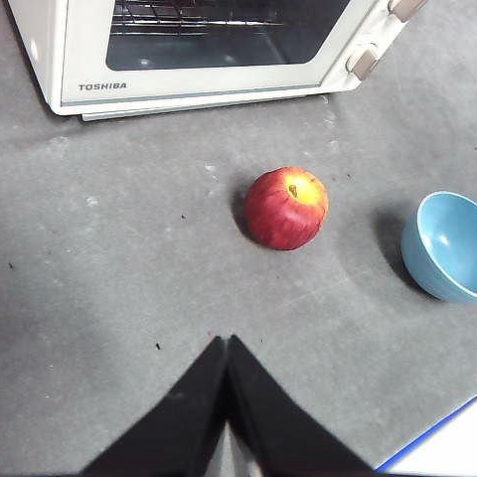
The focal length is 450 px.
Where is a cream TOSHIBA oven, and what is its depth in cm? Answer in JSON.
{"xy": [110, 59], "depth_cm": 35.9}
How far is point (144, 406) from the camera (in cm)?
32.3
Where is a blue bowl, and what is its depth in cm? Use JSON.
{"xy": [456, 250], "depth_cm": 50.0}
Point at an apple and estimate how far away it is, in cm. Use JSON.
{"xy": [286, 199], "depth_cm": 38.6}
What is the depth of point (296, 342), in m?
0.392
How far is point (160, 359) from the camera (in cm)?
34.3
